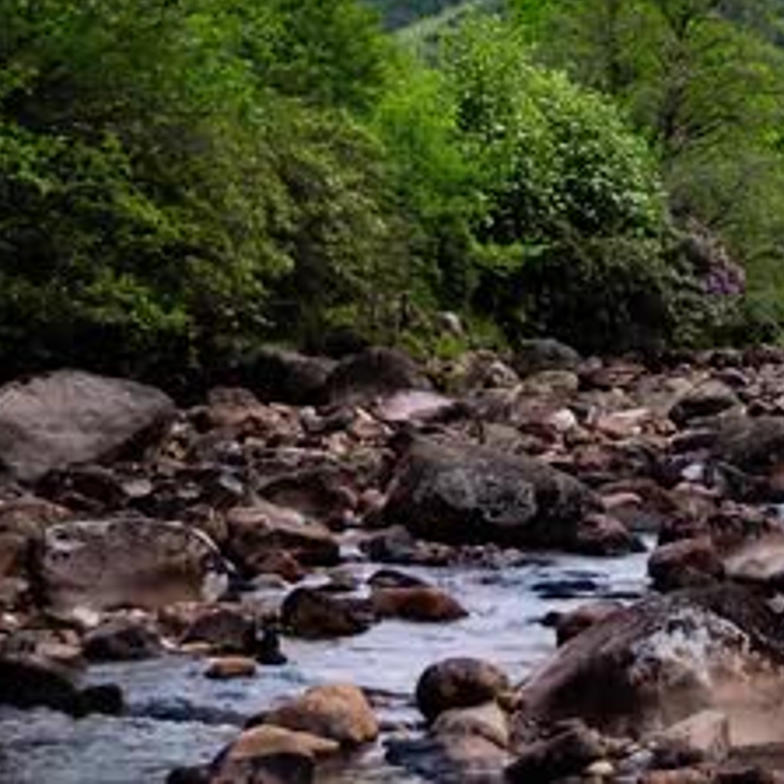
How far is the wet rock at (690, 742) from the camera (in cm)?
976.6
